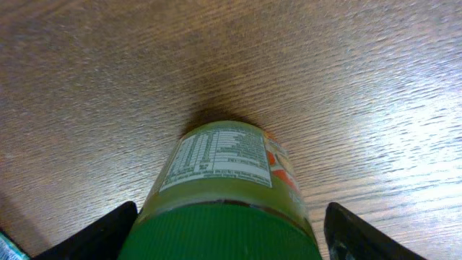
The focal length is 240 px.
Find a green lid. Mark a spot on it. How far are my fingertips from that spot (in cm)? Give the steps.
Where the fingertips would meet: pixel (228, 215), depth ≈ 9.5 cm
Green lid: pixel (204, 231), depth ≈ 5.9 cm
Ahead = object depth - fingertip depth = 5.9 - 9.5 = -3.6 cm
Right of the fingertips ≈ -0.6 cm
Down from the fingertips ≈ -0.9 cm
Distance = √(ahead² + right² + down²) = √((-3.6)² + (-0.6)² + (-0.9)²) = 3.8 cm
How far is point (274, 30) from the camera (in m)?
0.10
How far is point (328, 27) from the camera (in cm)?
10.0
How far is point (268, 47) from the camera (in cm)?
10.4
